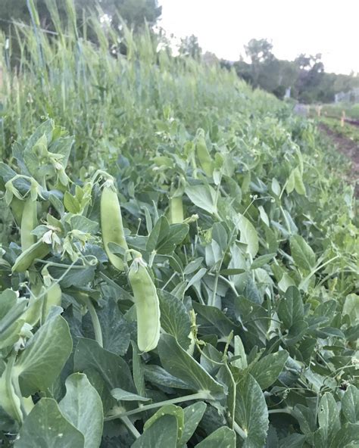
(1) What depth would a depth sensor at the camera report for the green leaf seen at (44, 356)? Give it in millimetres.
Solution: Around 524mm
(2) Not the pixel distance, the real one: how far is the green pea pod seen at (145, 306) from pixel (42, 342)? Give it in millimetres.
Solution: Around 116mm
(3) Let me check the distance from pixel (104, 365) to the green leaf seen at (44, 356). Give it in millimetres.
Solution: Around 96mm
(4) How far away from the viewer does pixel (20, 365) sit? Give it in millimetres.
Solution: Around 527mm
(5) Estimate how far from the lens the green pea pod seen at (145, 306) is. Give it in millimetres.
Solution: Around 613mm
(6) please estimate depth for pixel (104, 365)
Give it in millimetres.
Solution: Around 610mm
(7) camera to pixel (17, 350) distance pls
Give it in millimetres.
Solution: Around 519mm
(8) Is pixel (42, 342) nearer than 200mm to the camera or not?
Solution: Nope
